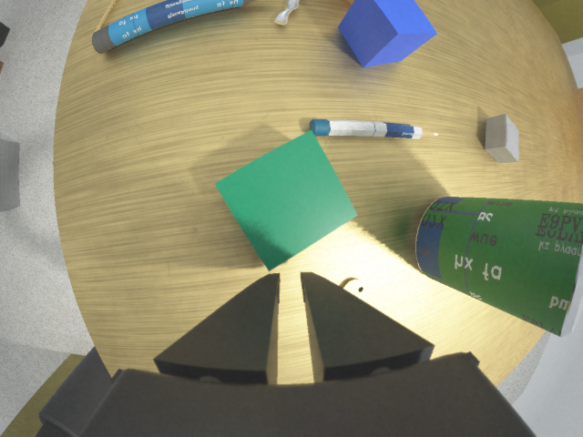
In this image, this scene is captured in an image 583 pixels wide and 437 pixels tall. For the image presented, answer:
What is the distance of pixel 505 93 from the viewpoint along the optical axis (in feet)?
0.56

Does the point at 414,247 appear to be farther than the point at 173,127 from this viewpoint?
Yes

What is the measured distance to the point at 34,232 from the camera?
0.56 metres

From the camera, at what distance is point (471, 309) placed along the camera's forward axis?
0.585 feet

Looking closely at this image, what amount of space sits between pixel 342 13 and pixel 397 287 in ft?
0.70

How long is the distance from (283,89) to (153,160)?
0.289 feet

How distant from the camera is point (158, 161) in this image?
0.12 m

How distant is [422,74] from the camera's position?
14.3 cm

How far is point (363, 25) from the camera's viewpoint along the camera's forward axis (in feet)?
0.35

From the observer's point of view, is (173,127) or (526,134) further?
(526,134)

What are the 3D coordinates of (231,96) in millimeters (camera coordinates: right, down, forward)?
(-35, -72, 120)

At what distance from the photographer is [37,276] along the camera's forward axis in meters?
0.58

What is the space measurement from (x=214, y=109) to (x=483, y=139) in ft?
0.77

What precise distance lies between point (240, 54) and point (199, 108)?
0.04 metres

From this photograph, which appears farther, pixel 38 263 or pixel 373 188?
pixel 38 263

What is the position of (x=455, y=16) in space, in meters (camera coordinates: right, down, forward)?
(0.195, -0.239, 0.149)

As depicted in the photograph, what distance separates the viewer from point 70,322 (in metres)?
0.63
